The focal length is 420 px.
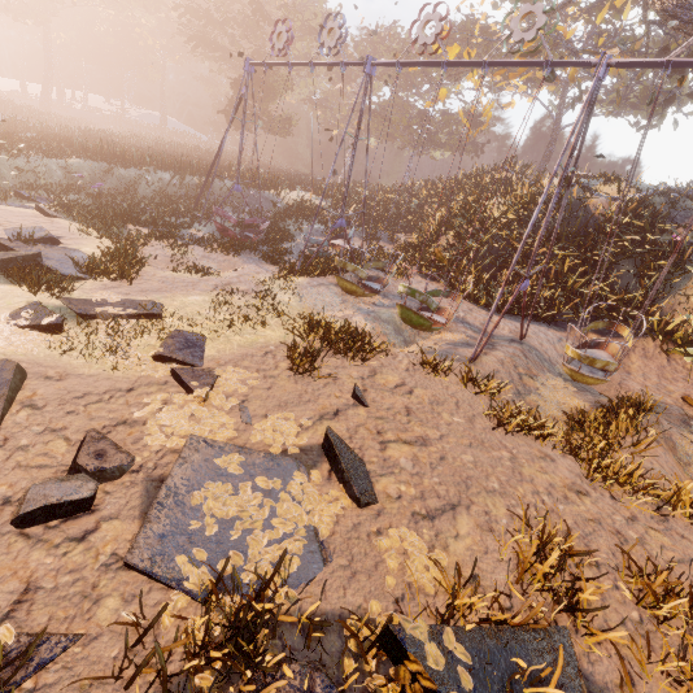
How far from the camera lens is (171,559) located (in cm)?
360

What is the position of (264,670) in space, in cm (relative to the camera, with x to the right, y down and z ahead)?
(-56, 215, 290)

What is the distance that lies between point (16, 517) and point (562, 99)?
48.8m

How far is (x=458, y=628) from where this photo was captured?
127 inches

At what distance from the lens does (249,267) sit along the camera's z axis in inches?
490

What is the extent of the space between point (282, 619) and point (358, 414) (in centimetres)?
336

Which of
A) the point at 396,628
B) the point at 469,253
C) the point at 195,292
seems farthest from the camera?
the point at 469,253

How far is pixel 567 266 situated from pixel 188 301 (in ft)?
37.4

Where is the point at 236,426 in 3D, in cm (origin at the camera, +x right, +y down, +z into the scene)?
(-145, 103, 550)

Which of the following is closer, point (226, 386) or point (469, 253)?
point (226, 386)

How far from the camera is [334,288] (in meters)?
12.3

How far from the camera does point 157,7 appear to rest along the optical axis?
50.2 meters

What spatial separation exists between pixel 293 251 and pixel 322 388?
35.5 feet

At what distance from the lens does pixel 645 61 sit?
23.8 feet

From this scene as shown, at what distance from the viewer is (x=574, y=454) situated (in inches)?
259

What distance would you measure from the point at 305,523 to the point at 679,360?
40.1 feet

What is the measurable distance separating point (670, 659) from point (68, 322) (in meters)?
8.86

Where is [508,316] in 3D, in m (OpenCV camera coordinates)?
(5.03, -1.00, 13.05)

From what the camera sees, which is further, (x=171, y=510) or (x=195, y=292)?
(x=195, y=292)

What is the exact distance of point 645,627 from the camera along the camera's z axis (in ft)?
13.5

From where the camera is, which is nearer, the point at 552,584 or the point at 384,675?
the point at 384,675

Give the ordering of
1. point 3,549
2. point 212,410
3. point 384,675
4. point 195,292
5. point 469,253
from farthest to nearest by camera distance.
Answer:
point 469,253 → point 195,292 → point 212,410 → point 3,549 → point 384,675

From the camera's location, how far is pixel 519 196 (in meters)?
15.9
